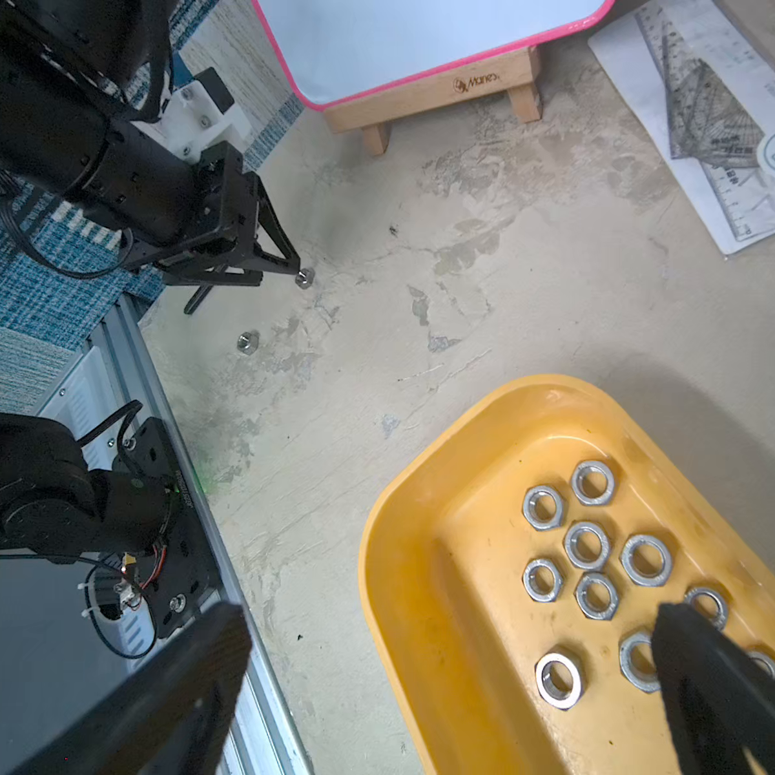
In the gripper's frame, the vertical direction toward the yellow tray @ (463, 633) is down.
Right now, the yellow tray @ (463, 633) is 19.0 centimeters from the gripper tips.
